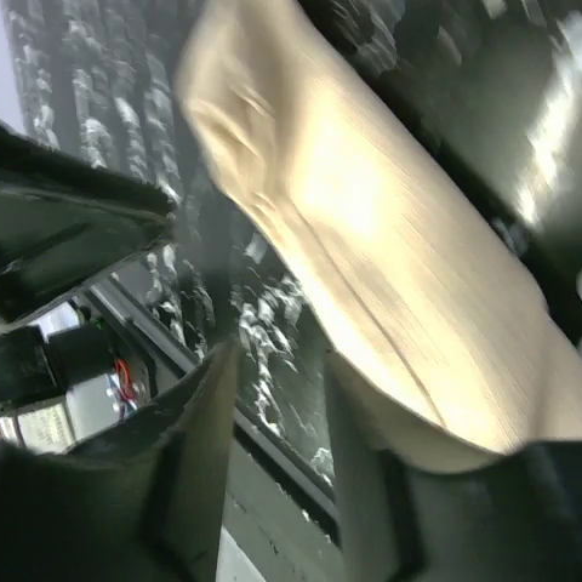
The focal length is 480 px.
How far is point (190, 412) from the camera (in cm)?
9.2
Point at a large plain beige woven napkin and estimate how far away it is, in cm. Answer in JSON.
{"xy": [418, 296], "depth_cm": 16.9}
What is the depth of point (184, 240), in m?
0.35
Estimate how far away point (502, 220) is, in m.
0.16
